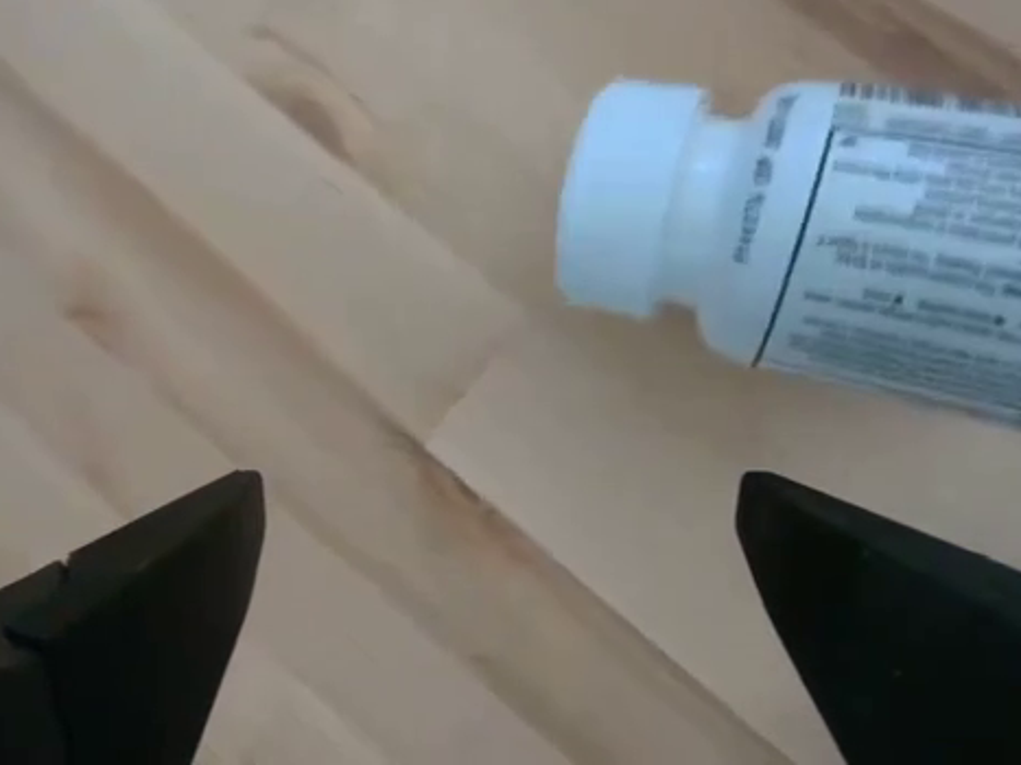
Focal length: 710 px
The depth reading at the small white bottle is ten centimetres.
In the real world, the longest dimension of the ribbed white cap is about four centimetres.
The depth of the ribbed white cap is twelve centimetres.
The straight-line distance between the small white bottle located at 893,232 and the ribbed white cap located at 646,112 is four centimetres.
